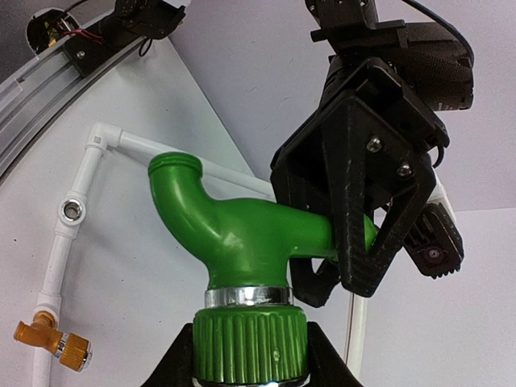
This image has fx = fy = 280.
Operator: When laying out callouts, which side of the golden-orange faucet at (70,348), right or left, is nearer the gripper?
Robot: Right
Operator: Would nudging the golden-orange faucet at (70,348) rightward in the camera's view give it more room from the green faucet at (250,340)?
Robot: No
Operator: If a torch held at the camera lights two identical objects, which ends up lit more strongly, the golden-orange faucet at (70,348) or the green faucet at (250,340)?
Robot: The green faucet
